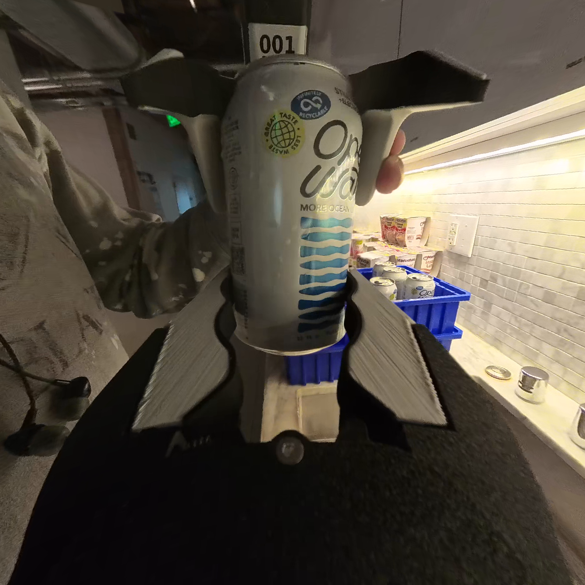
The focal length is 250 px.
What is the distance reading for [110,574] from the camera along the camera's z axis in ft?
0.122

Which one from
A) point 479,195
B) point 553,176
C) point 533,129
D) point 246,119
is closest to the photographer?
point 246,119

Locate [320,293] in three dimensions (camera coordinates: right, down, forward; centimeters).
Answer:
(1.3, 0.0, 11.0)

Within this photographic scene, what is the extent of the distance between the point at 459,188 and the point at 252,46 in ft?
2.618

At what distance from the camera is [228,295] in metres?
0.115

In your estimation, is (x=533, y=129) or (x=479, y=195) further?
(x=479, y=195)

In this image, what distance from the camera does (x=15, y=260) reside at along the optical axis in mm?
142

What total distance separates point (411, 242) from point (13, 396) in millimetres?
1023

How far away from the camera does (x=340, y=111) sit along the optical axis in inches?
3.64

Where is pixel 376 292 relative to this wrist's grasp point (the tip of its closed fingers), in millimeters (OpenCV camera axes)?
(38, 15, -43)

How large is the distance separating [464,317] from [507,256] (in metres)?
0.232

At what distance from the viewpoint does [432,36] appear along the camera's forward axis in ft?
1.099

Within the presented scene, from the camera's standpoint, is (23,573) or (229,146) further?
(229,146)

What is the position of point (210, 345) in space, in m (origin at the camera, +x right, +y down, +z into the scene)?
(-0.028, 0.018, 0.082)

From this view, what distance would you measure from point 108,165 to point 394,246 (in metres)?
5.046

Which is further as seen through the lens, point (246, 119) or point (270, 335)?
point (270, 335)

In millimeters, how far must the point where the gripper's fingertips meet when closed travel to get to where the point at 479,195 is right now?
774

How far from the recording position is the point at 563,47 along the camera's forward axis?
0.612 ft

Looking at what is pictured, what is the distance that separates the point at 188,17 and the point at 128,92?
373.2 centimetres

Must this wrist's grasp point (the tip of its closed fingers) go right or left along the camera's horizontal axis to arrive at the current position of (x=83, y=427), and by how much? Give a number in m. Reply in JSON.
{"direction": "left", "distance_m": 0.050}

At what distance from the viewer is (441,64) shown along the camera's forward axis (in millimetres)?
79

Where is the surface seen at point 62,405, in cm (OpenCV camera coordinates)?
(-12.8, 6.3, 13.6)

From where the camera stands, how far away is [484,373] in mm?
571

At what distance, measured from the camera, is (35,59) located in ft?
9.190

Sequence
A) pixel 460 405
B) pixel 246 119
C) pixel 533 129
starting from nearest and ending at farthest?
pixel 460 405 → pixel 246 119 → pixel 533 129

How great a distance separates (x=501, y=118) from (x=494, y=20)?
94 mm

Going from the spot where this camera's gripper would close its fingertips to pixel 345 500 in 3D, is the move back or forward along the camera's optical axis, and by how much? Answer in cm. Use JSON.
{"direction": "back", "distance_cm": 10.8}
